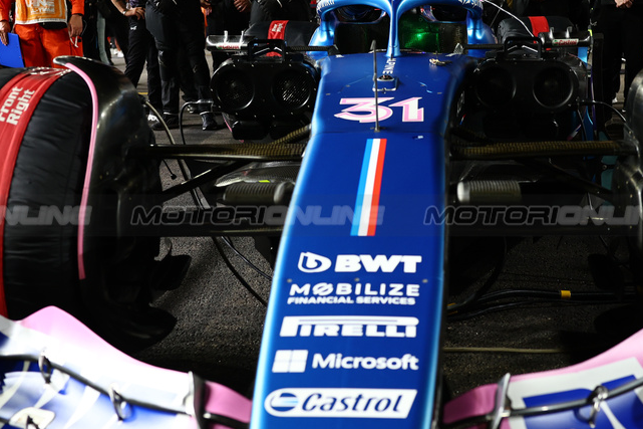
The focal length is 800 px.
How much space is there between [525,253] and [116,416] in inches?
98.3

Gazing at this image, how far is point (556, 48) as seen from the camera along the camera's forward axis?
3740 millimetres

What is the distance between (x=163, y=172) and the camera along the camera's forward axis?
576cm

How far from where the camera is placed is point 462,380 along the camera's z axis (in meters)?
2.44

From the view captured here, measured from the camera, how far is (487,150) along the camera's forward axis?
229cm

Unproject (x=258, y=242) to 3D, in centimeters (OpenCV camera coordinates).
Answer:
(-22, 10, 288)

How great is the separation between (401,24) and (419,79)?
1.43 metres

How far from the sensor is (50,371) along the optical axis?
1.79 metres

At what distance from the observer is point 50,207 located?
216 centimetres

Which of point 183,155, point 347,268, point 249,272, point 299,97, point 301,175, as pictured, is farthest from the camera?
point 249,272

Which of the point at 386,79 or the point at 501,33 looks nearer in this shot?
the point at 386,79

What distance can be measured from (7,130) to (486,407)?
147cm

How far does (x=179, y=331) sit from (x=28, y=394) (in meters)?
1.20

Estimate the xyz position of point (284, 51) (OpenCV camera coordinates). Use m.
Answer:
(-0.14, -0.63, 3.12)

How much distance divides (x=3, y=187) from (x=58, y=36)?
423 cm

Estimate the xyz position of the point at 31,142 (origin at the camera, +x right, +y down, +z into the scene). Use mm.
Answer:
(-768, -193, 2233)

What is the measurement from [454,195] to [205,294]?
5.20 feet

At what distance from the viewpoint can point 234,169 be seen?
106 inches

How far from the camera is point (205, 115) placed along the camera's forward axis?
6.87 metres

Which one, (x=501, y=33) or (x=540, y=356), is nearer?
(x=540, y=356)

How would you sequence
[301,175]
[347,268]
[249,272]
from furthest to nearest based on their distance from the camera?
1. [249,272]
2. [301,175]
3. [347,268]

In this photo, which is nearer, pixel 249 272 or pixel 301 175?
pixel 301 175

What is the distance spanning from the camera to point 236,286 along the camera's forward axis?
3.52 meters
